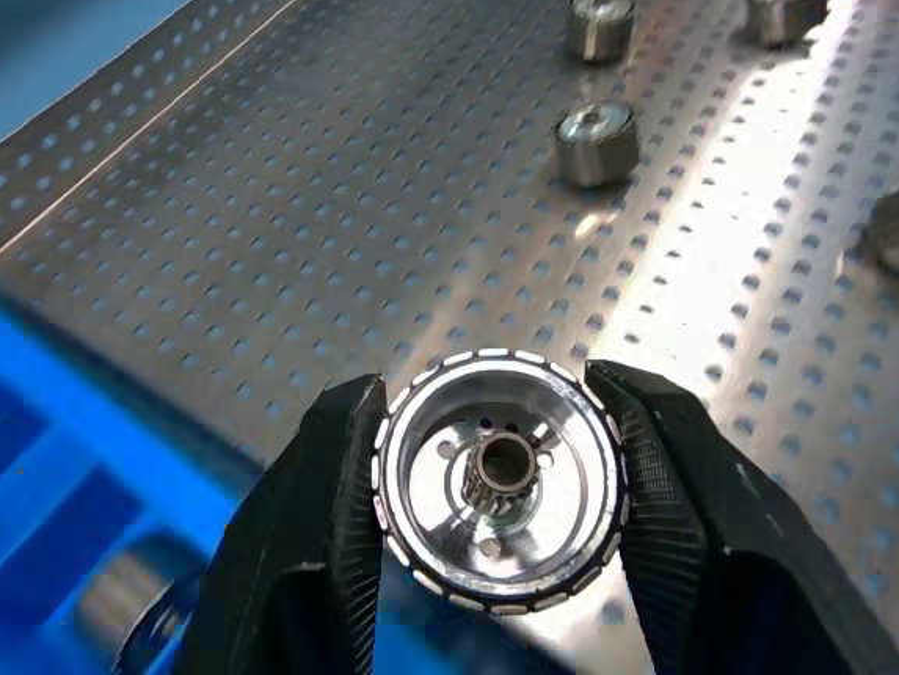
Give me the width of the roller, please.
A. 2.2 centimeters B. 3.6 centimeters C. 0.9 centimeters D. 1.4 centimeters
B. 3.6 centimeters
